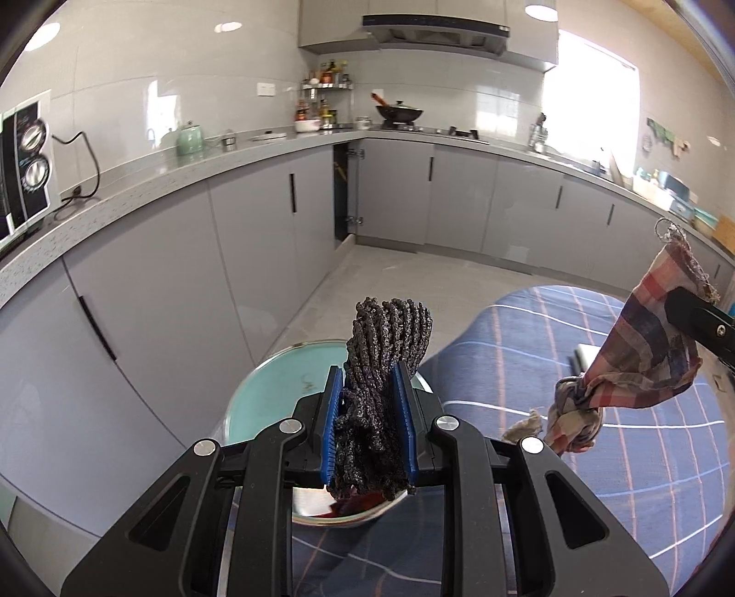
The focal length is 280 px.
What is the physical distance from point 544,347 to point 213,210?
2.414 ft

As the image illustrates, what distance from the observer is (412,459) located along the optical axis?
0.068 meters

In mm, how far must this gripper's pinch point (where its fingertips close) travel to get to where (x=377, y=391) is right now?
18

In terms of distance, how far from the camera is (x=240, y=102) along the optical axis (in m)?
1.157

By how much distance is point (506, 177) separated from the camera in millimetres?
1395

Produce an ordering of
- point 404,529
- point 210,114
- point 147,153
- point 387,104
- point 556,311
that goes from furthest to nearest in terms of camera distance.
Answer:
point 387,104 → point 210,114 → point 147,153 → point 556,311 → point 404,529

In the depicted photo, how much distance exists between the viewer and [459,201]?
1.580 meters

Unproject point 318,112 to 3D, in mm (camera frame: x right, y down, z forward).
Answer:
(-348, -1448, 1799)

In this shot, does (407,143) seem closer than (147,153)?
No

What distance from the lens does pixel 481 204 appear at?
154.7 cm

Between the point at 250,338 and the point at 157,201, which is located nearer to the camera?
the point at 157,201

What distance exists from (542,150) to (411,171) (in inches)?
44.03

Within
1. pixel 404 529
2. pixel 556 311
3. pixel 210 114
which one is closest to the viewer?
pixel 404 529

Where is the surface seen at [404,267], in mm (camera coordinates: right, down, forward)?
(247, -207, 1707)

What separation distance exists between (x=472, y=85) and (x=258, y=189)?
1.826 m

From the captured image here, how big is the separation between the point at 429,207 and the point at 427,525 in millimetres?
1699

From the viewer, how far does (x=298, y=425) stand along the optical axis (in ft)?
0.254

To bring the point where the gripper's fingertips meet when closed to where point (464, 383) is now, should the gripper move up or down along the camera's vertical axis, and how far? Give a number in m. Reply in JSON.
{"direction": "down", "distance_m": 0.051}

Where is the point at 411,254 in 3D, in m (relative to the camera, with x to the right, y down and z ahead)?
(0.316, -0.318, 1.852)

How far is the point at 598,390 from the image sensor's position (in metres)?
0.115

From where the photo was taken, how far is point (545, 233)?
150.1 centimetres

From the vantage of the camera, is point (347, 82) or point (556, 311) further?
point (347, 82)

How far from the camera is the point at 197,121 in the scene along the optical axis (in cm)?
95.5

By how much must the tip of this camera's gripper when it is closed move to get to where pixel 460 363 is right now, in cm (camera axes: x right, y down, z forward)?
(11.0, 3.5, 17.7)

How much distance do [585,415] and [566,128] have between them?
2.397m

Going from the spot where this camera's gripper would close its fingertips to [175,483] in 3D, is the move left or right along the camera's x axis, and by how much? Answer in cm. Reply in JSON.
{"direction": "left", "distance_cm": 4.7}

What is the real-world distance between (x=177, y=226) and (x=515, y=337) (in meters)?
0.666
